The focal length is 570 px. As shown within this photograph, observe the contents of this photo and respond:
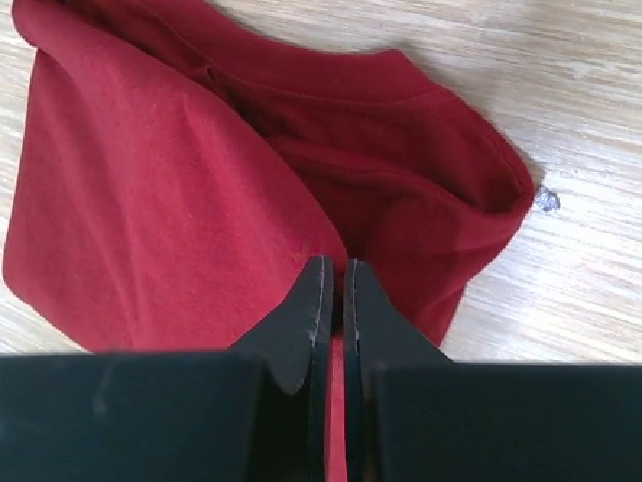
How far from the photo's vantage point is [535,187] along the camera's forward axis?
204mm

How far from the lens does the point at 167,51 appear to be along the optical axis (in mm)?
245

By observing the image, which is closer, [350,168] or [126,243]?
[350,168]

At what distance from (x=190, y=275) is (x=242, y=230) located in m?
0.042

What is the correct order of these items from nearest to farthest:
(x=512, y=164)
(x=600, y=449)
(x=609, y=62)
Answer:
(x=600, y=449)
(x=609, y=62)
(x=512, y=164)

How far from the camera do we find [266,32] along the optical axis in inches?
9.04

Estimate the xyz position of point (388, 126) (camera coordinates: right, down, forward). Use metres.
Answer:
(0.026, -0.044, 0.214)

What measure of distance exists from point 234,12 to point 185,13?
0.072 feet

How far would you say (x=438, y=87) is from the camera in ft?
0.662

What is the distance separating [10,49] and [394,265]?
24.8 centimetres

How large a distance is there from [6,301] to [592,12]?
44.1cm

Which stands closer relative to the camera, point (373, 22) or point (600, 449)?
point (600, 449)

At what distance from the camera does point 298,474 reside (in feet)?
0.201

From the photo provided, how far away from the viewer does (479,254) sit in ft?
0.694

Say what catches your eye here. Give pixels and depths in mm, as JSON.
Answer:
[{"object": "shirt", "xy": [146, 187], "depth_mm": 252}]

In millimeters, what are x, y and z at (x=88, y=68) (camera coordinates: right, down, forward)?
(-101, -75, 245)

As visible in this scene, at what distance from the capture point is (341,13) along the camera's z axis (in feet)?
0.690

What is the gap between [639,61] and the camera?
16.9cm
